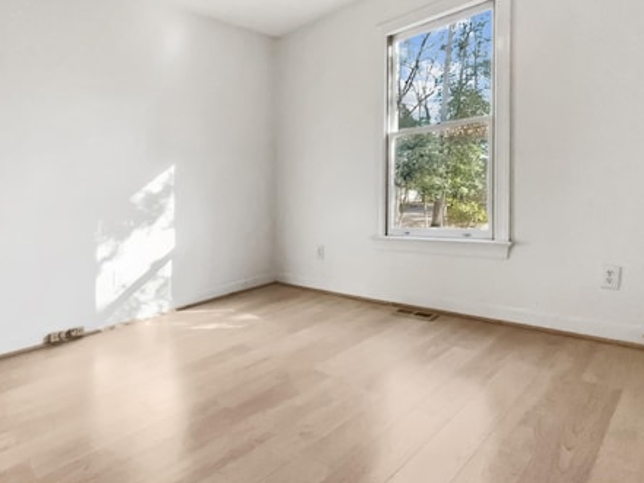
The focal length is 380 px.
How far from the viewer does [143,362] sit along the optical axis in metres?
2.03

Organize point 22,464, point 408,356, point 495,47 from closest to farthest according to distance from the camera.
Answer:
1. point 22,464
2. point 408,356
3. point 495,47

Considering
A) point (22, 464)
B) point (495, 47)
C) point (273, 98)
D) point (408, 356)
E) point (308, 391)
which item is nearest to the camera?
point (22, 464)

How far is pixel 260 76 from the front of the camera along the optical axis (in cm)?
358

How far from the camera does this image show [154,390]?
67.8 inches

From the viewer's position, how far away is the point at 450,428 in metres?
1.46

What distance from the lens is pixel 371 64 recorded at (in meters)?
3.05

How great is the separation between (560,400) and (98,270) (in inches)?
106

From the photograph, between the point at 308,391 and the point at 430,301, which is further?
the point at 430,301

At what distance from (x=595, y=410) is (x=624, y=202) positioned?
46.3 inches

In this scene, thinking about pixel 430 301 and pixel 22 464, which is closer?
pixel 22 464

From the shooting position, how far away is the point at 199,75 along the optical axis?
3044mm

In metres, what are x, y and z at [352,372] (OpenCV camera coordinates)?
(0.14, 0.63, 1.90)

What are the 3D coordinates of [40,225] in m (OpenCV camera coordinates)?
(-1.78, -0.11, 2.22)

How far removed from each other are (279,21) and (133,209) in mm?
2127

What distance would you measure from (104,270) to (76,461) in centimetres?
160

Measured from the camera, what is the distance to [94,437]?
1.36 meters

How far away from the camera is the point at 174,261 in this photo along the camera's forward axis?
2996mm

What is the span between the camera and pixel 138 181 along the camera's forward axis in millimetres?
2698

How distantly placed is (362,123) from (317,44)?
3.05 feet

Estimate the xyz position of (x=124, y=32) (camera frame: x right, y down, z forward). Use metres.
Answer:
(-1.44, -1.52, 2.54)

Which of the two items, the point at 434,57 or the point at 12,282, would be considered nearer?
the point at 12,282

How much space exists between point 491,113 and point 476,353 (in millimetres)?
1526
